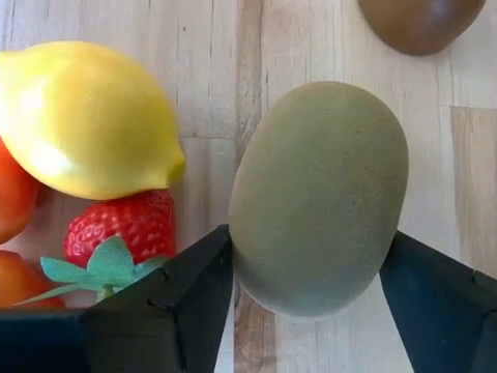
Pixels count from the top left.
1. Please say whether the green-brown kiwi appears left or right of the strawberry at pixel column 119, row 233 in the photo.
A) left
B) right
B
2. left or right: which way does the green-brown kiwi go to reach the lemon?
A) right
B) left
B
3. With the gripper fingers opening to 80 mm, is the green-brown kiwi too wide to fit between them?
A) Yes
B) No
B
